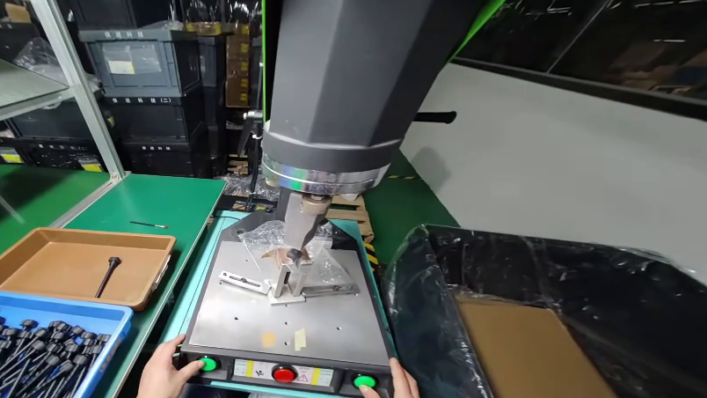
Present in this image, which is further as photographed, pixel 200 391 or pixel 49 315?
pixel 200 391

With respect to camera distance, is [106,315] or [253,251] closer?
[106,315]

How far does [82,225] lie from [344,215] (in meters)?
1.461

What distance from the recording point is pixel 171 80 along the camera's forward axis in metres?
1.129

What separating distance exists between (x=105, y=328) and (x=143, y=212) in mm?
512

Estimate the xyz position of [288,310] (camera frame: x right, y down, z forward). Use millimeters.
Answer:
(-116, 302, 531)

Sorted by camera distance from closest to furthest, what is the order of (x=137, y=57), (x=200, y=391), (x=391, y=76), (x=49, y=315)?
(x=391, y=76), (x=49, y=315), (x=200, y=391), (x=137, y=57)

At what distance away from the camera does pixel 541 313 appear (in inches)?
38.80

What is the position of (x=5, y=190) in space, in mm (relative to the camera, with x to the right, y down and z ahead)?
(-1330, -96, 708)

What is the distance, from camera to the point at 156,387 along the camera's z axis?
0.288 meters

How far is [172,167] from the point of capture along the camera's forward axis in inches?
54.37

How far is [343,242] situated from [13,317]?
78.7 cm

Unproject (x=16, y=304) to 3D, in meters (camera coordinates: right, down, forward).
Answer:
(-0.641, 0.262, 0.313)

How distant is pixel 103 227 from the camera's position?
1.953ft

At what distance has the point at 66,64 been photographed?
1.978 feet

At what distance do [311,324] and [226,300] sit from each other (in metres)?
0.185

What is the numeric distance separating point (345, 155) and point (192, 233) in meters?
0.571

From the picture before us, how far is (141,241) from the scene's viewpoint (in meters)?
0.515

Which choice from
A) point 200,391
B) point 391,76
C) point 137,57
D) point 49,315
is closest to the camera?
point 391,76

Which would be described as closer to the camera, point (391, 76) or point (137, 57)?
point (391, 76)

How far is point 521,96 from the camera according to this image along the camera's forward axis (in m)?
2.302

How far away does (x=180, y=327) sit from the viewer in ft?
1.552

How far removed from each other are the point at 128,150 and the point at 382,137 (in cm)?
153.6
